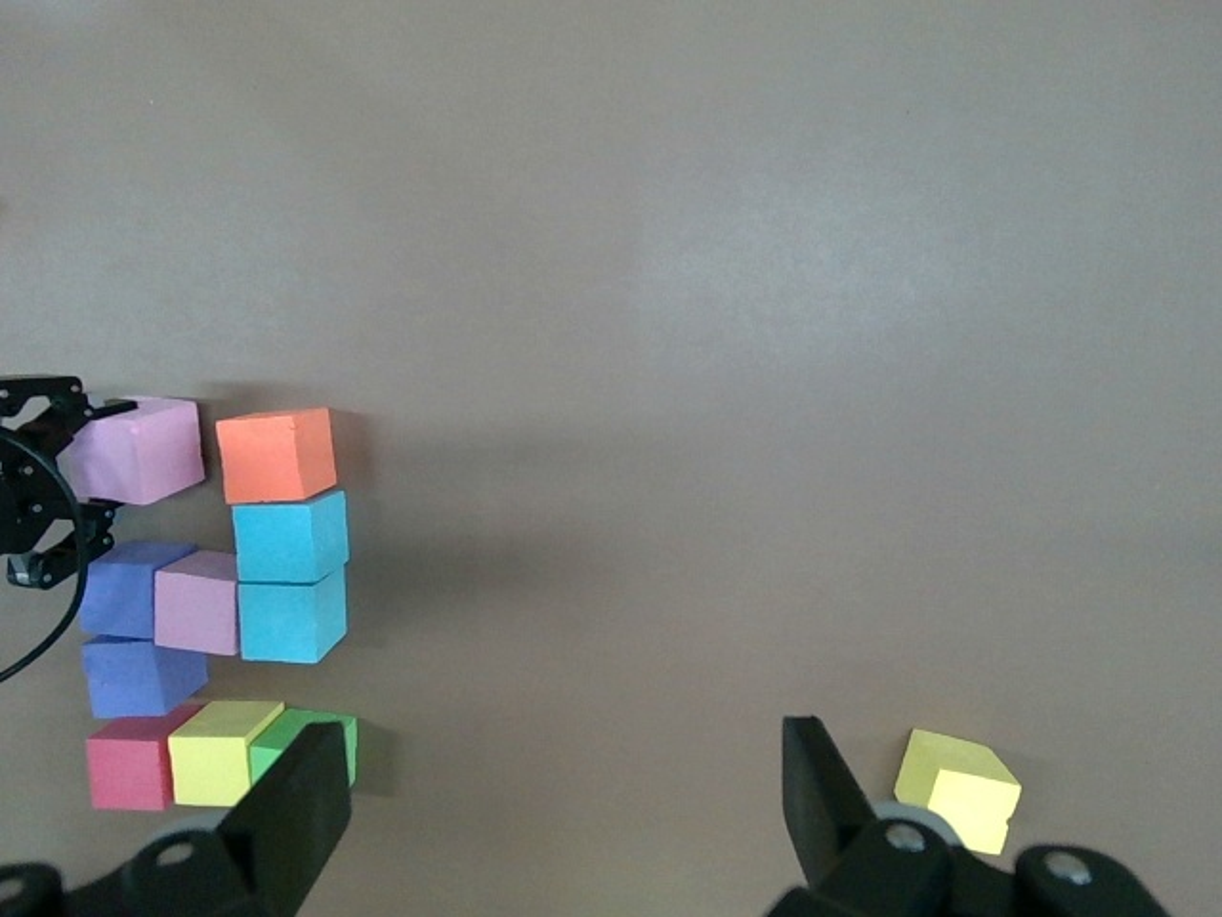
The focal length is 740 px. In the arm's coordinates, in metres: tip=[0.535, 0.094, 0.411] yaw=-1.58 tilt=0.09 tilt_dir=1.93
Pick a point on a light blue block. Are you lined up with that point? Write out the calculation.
Light blue block: at (291, 543)
Spot straight below the gripper: (642, 458)
Gap right in the picture ≈ -0.257 m
Gap up in the picture ≈ -0.054 m
Picture right, in the arm's axes = (cos(yaw), sin(yaw)) = (cos(-1.58), sin(-1.58)) = (-0.009, -1.000)
Picture up, in the arm's axes = (-sin(yaw), cos(yaw)) = (1.000, -0.009)
Move = gap right * picture right + gap up * picture up = -0.257 * (-0.009, -1.000) + (-0.054) * (1.000, -0.009) = (-0.052, 0.257) m
Target = tip + move = (0.535, 0.094) + (-0.052, 0.257) = (0.483, 0.351) m
Distance to move = sqrt((-0.052)^2 + 0.257^2) = 0.262 m
Lined up (within 0.02 m)? 0.262 >= 0.02, so no
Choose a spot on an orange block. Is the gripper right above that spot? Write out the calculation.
Orange block: at (277, 457)
Spot straight below the gripper: (642, 458)
Gap right in the picture ≈ -0.260 m
Gap up in the picture ≈ 0.011 m
Picture right, in the arm's axes = (cos(yaw), sin(yaw)) = (cos(-1.58), sin(-1.58)) = (-0.009, -1.000)
Picture up, in the arm's axes = (-sin(yaw), cos(yaw)) = (1.000, -0.009)
Move = gap right * picture right + gap up * picture up = -0.260 * (-0.009, -1.000) + 0.011 * (1.000, -0.009) = (0.013, 0.260) m
Target = tip + move = (0.535, 0.094) + (0.013, 0.260) = (0.548, 0.354) m
Distance to move = sqrt(0.013^2 + 0.260^2) = 0.260 m
Lined up (within 0.02 m)? 0.260 >= 0.02, so no
